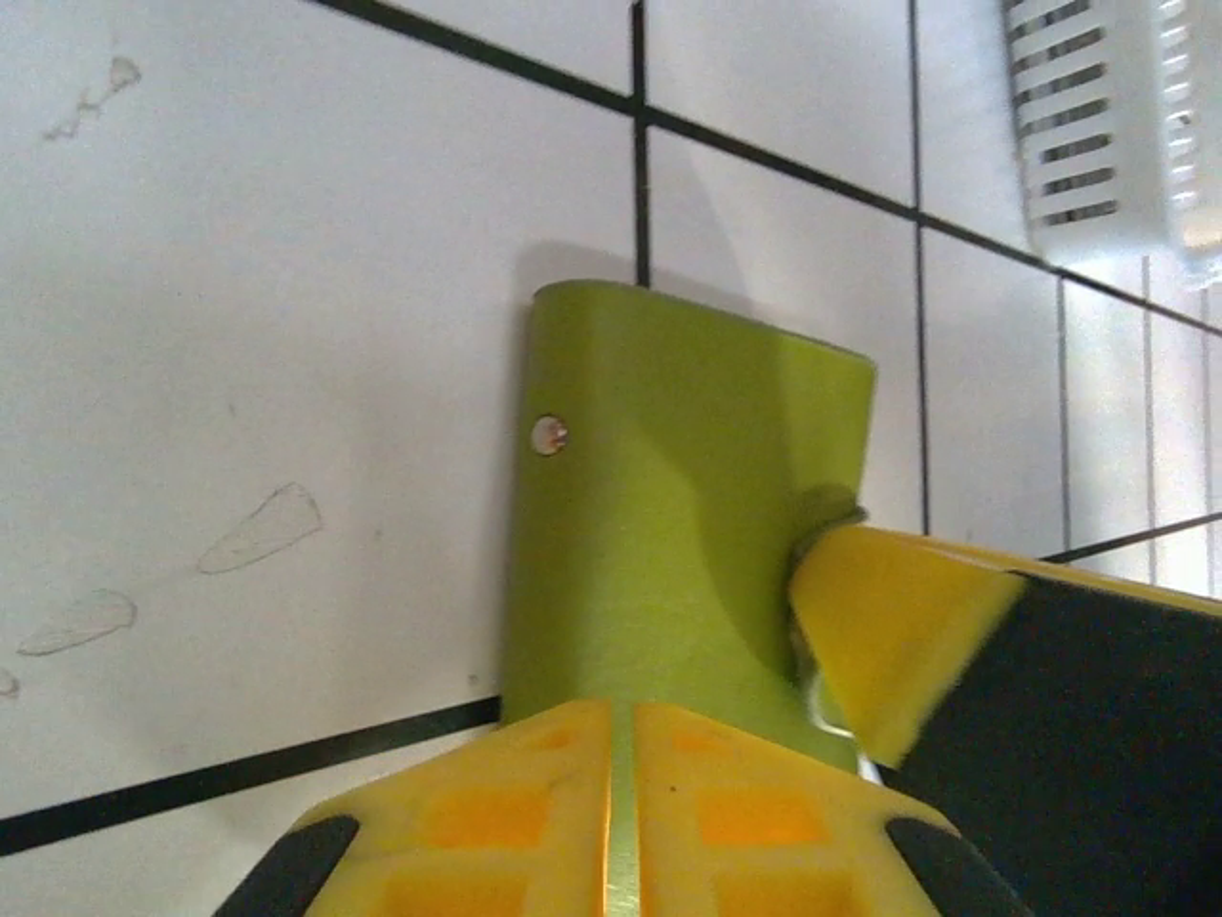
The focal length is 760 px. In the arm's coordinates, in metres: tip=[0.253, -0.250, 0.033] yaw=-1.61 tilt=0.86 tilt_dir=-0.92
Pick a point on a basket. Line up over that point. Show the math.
Basket: pixel (1117, 106)
Going straight down, the gripper lands at: (509, 698)
Error right in the picture ≈ 0.186 m
Error up in the picture ≈ 0.140 m
Picture right, in the arm's axes = (cos(yaw), sin(yaw)) = (cos(-1.61), sin(-1.61)) = (-0.039, -0.999)
Picture up, in the arm's axes = (-sin(yaw), cos(yaw)) = (0.999, -0.039)
Move = error right × picture right + error up × picture up = 0.186 × (-0.039, -0.999) + 0.140 × (0.999, -0.039) = (0.133, -0.191) m
Target = tip + move = (0.253, -0.250) + (0.133, -0.191) = (0.386, -0.441) m
Length of the move = √(0.133² + (-0.191)²) = 0.233 m
Lined up to begin with (within 0.02 m)? 0.233 ≥ 0.02, so no
